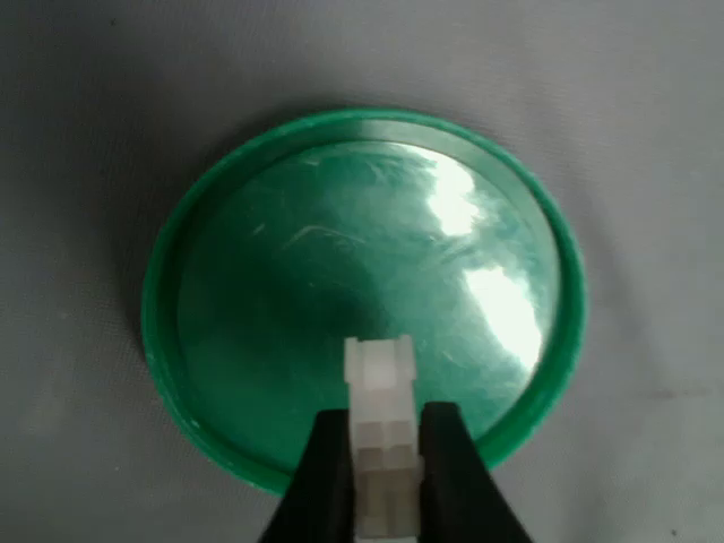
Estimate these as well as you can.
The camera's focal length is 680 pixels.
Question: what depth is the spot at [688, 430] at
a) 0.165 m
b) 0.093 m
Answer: a

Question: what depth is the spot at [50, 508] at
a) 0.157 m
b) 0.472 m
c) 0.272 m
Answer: a

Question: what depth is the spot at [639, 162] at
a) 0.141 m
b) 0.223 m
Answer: a

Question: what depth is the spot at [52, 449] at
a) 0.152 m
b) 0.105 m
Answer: a

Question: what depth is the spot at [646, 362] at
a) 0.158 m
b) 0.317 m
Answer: a

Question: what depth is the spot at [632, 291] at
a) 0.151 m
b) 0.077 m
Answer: a

